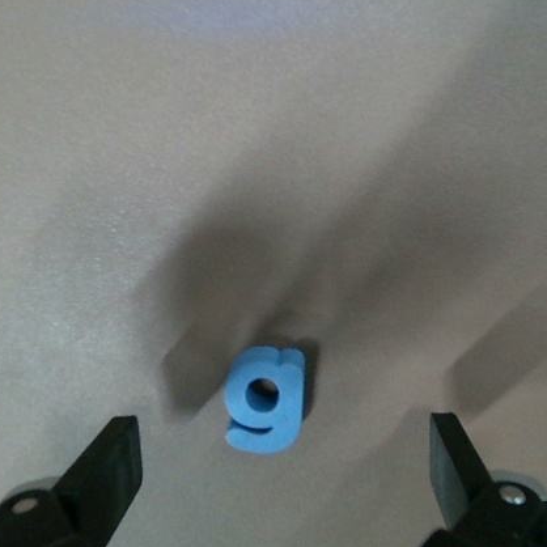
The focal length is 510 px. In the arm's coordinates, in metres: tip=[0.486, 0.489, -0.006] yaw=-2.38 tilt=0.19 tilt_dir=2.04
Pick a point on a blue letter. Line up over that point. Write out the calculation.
Blue letter: pixel (266, 384)
Going straight down, the gripper lands at: (286, 423)
Gap right in the image ≈ -0.006 m
Gap up in the image ≈ 0.015 m
Image right, in the arm's axes = (cos(yaw), sin(yaw)) = (cos(-2.38), sin(-2.38)) = (-0.724, -0.690)
Image up, in the arm's axes = (-sin(yaw), cos(yaw)) = (0.690, -0.724)
Move = gap right · image right + gap up · image up = -0.006 · (-0.724, -0.690) + 0.015 · (0.690, -0.724) = (0.015, -0.007) m
New position = tip + move = (0.486, 0.489) + (0.015, -0.007) = (0.501, 0.482) m
Distance to move = √(0.015² + (-0.007)²) = 0.017 m
Already lined up (within 0.02 m)? 0.017 < 0.02, so yes
